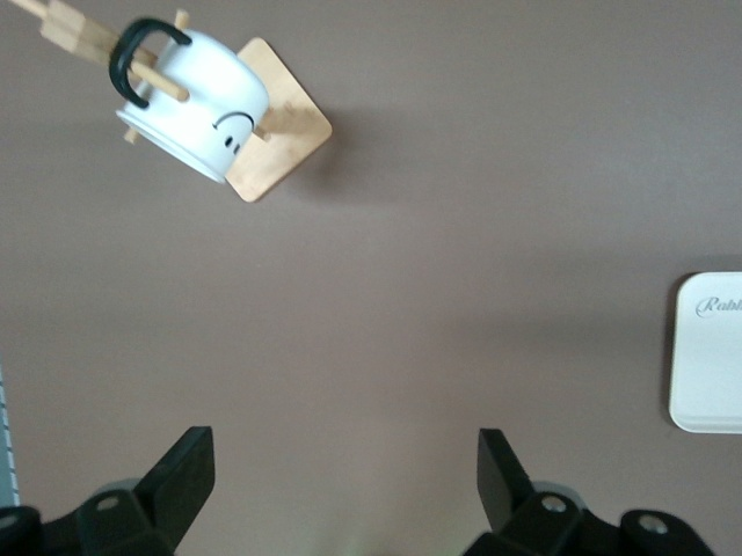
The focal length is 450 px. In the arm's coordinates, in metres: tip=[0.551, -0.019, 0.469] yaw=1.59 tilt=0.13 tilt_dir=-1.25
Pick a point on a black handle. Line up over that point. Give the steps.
Black handle: pixel (135, 34)
Spot straight below the gripper: (409, 284)
Error right in the image ≈ -0.168 m
Error up in the image ≈ 0.213 m
Image right, in the arm's axes = (cos(yaw), sin(yaw)) = (cos(1.59), sin(1.59)) = (-0.019, 1.000)
Image up, in the arm's axes = (-sin(yaw), cos(yaw)) = (-1.000, -0.019)
Move = error right × image right + error up × image up = -0.168 × (-0.019, 1.000) + 0.213 × (-1.000, -0.019) = (-0.210, -0.172) m
Target = tip + move = (0.551, -0.019) + (-0.210, -0.172) = (0.341, -0.191) m
Distance to move = √((-0.210)² + (-0.172)²) = 0.271 m
Lined up before the move (within 0.02 m)? 0.271 ≥ 0.02, so no
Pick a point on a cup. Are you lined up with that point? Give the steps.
Cup: pixel (204, 130)
Spot straight below the gripper: (409, 284)
Error right in the image ≈ -0.140 m
Error up in the image ≈ 0.157 m
Image right, in the arm's axes = (cos(yaw), sin(yaw)) = (cos(1.59), sin(1.59)) = (-0.019, 1.000)
Image up, in the arm's axes = (-sin(yaw), cos(yaw)) = (-1.000, -0.019)
Move = error right × image right + error up × image up = -0.140 × (-0.019, 1.000) + 0.157 × (-1.000, -0.019) = (-0.154, -0.143) m
Target = tip + move = (0.551, -0.019) + (-0.154, -0.143) = (0.397, -0.162) m
Distance to move = √((-0.154)² + (-0.143)²) = 0.210 m
Lined up (within 0.02 m)? 0.210 ≥ 0.02, so no
